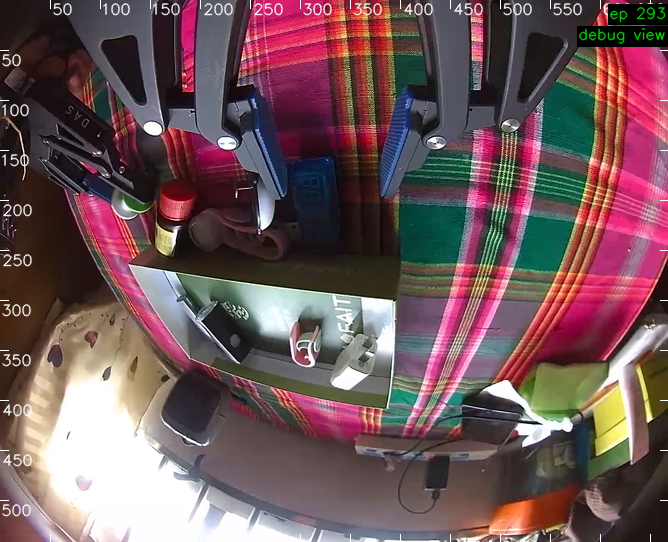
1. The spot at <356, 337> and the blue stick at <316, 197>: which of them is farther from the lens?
the spot at <356, 337>
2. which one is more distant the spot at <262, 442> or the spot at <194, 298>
the spot at <262, 442>
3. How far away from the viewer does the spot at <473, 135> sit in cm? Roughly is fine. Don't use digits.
ten centimetres
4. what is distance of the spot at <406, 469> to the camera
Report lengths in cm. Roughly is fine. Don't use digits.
forty-one centimetres
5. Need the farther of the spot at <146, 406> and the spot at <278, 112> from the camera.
the spot at <146, 406>
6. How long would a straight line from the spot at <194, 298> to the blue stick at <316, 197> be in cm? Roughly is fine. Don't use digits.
twenty centimetres
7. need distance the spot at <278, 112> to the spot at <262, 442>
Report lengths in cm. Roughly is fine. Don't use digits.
sixty-three centimetres
